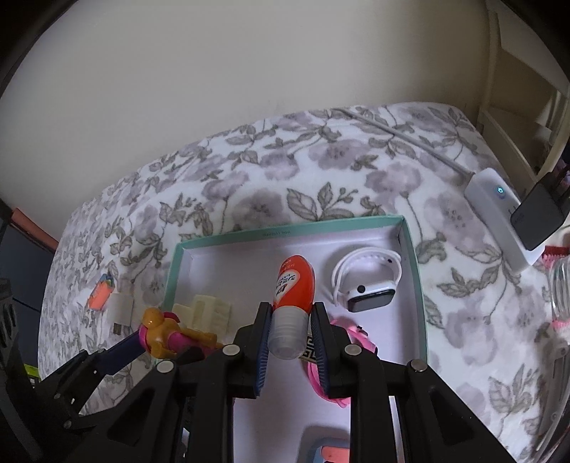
The camera depth at point (390, 382) is 63 mm.
The depth of point (200, 373) is 67 mm.
From the camera's viewpoint, the farther of point (384, 269) and point (335, 83) is point (335, 83).
Of point (346, 115) and point (286, 432), the shallower in depth is point (286, 432).
